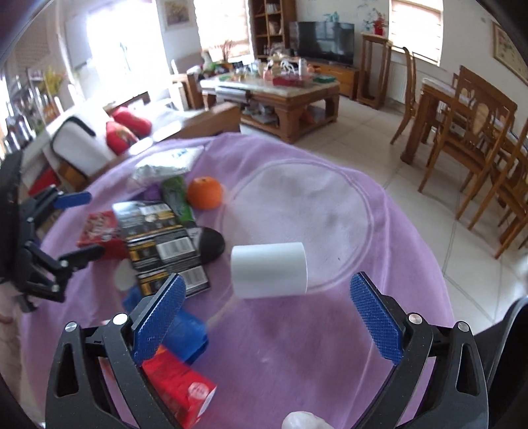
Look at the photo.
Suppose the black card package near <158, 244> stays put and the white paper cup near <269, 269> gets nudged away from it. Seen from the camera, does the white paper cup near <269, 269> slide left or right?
right
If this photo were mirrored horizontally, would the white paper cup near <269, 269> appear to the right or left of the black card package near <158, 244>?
left
